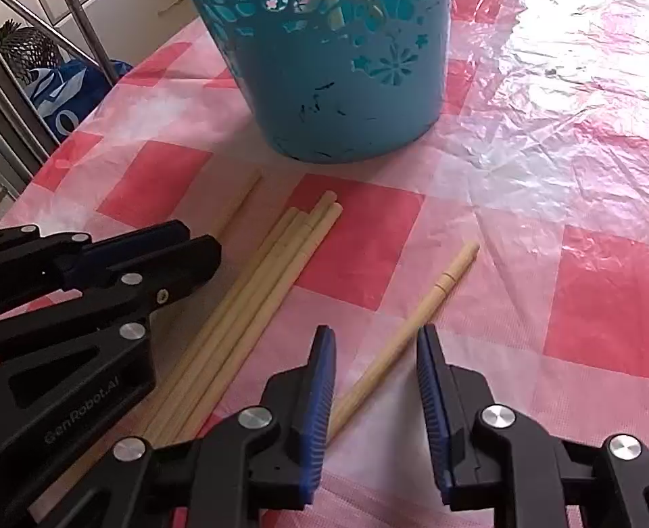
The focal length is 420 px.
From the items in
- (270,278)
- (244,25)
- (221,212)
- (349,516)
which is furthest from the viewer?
(221,212)

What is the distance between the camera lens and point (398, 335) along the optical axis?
134 mm

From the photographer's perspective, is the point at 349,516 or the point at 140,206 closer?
the point at 349,516

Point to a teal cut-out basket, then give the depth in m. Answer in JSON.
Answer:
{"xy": [334, 56], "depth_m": 0.138}

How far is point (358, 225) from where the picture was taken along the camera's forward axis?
0.538ft

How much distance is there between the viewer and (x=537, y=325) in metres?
0.12

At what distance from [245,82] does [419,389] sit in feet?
0.46

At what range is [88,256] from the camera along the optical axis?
0.436 ft

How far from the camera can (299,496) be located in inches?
2.64

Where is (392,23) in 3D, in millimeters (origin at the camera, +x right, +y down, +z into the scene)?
(23, -87, 132)

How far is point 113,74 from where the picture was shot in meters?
0.54

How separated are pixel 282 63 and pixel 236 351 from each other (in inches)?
4.18

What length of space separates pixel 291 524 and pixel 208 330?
3.01 inches

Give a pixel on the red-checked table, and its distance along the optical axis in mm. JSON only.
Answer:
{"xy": [645, 293], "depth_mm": 114}

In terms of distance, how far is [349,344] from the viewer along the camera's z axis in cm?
13.7

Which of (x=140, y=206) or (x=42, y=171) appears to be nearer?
(x=140, y=206)

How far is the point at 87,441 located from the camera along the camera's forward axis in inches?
2.96

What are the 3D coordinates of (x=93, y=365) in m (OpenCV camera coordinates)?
(-0.053, 0.023, 0.083)

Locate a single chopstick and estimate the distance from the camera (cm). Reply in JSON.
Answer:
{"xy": [404, 340], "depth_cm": 13.2}

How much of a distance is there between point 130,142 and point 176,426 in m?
0.19
